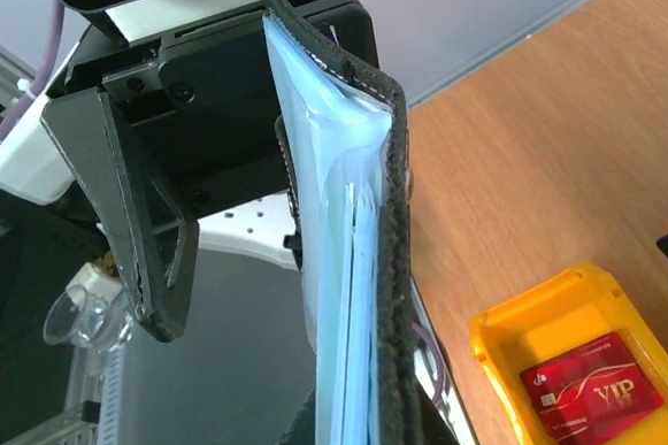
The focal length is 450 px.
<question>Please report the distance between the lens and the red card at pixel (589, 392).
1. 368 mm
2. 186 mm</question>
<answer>1</answer>
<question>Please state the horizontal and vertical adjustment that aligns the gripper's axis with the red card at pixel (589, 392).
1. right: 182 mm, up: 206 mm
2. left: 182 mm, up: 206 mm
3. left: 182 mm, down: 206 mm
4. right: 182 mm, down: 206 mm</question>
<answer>4</answer>
